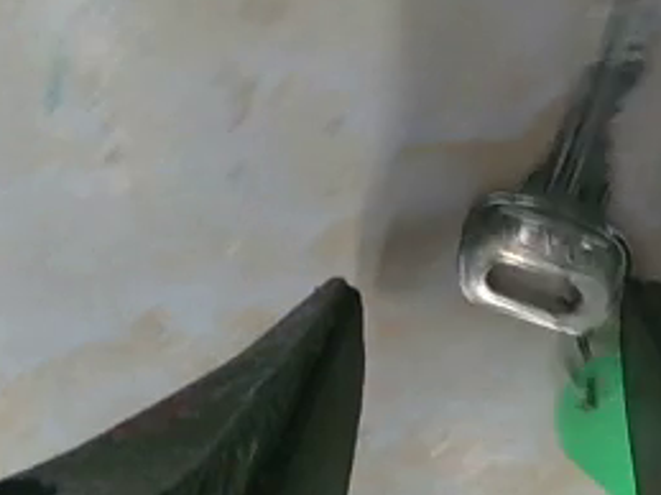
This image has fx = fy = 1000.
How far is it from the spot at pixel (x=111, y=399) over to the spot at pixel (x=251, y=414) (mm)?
~98 millimetres

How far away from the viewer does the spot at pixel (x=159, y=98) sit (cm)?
~15.2 centimetres

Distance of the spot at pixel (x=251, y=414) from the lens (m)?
~0.096 metres

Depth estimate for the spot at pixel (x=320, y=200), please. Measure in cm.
~15.3 centimetres

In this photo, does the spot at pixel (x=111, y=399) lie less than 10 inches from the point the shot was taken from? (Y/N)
Y

